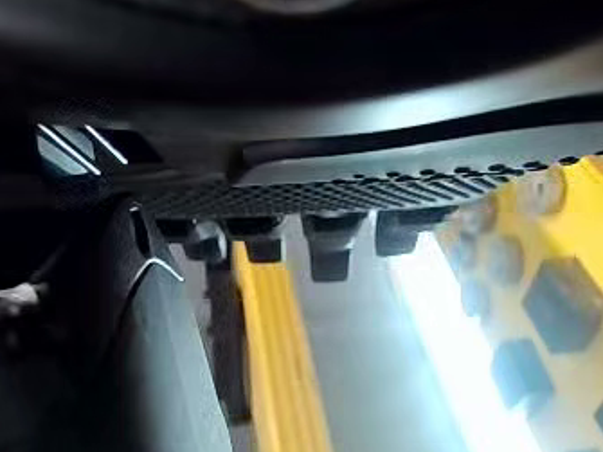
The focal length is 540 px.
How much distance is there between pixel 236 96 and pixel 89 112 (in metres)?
0.02

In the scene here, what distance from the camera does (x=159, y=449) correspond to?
0.06 metres

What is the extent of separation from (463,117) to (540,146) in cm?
1.5

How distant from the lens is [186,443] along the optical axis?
0.07m

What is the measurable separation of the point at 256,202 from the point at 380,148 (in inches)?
1.02

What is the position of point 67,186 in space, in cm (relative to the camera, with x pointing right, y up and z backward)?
(-2.8, 0.5, -6.4)

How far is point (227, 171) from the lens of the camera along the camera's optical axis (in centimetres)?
7.6

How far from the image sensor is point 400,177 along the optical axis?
3.27 inches

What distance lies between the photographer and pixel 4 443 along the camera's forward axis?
52mm

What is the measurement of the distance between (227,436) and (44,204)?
6.8 cm

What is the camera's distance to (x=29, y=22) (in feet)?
0.17

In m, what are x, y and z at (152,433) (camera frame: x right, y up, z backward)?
(-0.018, -0.025, -0.062)

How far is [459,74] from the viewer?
0.187ft

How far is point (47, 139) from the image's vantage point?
0.06 meters

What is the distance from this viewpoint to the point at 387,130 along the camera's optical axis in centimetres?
6.5

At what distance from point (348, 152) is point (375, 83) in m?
0.01

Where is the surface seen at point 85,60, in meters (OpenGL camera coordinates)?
(-0.020, 0.016, -0.053)
